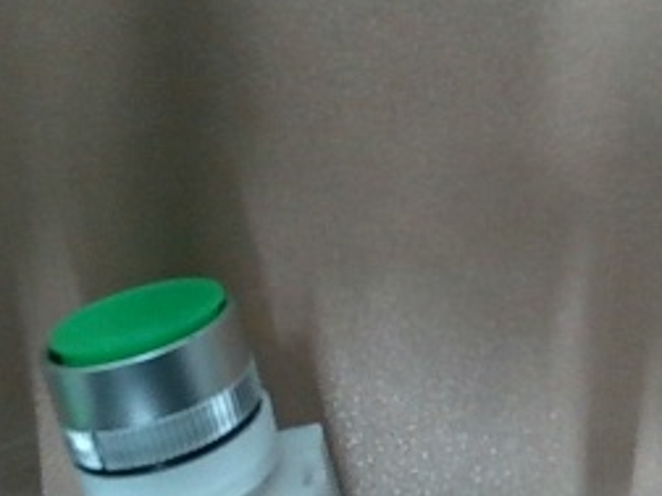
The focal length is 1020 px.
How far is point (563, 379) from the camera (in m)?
0.153
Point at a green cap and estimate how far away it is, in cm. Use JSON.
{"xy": [140, 321], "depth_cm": 13.2}
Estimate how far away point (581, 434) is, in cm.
15.5
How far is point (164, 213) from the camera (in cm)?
14.6
